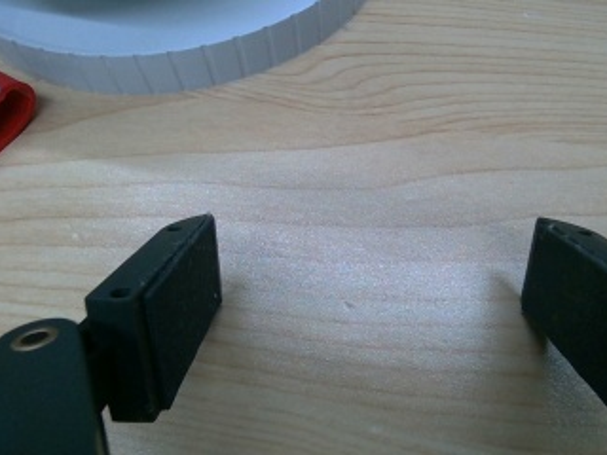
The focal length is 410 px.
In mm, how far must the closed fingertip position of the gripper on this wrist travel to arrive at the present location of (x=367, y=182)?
20

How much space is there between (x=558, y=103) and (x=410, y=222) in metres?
0.068

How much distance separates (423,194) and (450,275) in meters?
0.025

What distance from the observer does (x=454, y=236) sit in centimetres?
10.8

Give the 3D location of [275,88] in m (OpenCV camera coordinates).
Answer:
(-0.009, -0.046, 0.137)

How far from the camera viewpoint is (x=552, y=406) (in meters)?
0.087

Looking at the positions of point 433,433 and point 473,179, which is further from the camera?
point 473,179

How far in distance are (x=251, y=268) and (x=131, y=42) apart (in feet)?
0.265

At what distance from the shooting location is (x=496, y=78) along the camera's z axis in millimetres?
133

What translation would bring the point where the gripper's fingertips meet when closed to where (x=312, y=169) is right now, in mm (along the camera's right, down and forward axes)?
(-15, -23, 9)

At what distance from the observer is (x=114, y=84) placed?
0.136 metres

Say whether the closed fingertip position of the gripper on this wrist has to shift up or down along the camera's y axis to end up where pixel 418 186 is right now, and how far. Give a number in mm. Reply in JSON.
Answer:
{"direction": "up", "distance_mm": 18}

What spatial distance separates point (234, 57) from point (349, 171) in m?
0.053

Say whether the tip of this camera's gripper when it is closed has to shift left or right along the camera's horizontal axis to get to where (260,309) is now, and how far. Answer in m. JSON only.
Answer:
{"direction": "left", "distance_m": 0.028}

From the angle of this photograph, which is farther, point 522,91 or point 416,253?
point 522,91

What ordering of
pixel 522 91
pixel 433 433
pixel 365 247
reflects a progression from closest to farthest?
1. pixel 433 433
2. pixel 365 247
3. pixel 522 91

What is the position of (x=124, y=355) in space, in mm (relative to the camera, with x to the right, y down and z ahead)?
(-26, 19, 63)

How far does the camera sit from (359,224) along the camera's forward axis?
11.1 centimetres

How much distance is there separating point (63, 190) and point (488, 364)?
123 millimetres

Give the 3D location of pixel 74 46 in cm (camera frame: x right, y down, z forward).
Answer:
(-7.0, -5.6, 13.2)

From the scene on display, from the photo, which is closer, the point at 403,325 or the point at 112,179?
the point at 403,325

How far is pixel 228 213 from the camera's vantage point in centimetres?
11.6

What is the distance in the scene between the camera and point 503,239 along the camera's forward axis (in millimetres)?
106

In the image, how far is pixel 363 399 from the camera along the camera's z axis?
0.091 meters

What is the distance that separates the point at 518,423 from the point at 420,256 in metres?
0.044

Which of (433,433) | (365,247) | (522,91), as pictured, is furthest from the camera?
(522,91)

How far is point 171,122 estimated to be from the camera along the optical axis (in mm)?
132
